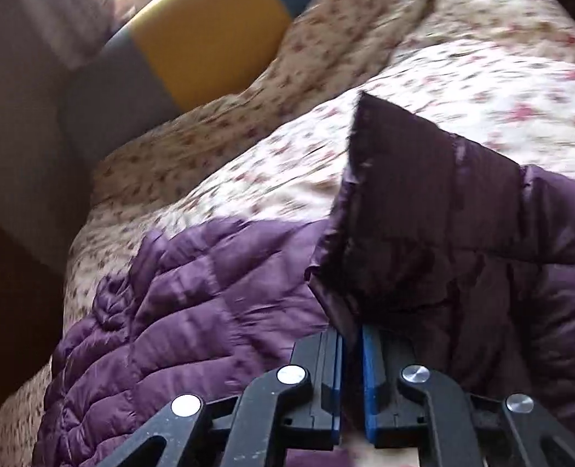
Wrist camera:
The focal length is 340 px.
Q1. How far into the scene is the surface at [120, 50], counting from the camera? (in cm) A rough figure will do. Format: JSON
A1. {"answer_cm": 80}

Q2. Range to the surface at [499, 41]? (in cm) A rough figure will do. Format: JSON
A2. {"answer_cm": 51}

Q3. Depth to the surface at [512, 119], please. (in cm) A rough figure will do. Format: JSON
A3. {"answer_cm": 26}

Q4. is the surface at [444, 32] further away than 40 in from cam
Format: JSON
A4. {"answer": false}

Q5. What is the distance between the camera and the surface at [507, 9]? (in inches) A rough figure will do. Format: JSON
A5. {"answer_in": 18}

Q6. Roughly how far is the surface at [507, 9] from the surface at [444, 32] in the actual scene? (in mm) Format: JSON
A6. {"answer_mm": 190}

